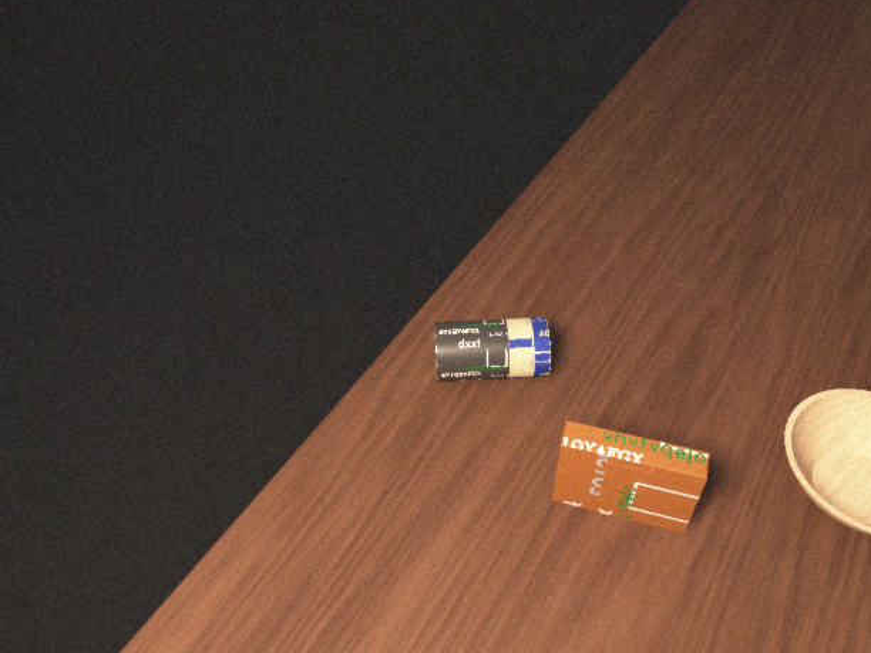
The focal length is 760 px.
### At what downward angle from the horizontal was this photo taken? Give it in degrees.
About 48 degrees.

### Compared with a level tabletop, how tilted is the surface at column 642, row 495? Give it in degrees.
About 90 degrees.

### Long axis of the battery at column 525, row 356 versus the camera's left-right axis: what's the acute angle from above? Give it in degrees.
About 2 degrees.

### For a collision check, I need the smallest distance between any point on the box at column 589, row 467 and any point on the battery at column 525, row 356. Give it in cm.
About 5.6 centimetres.

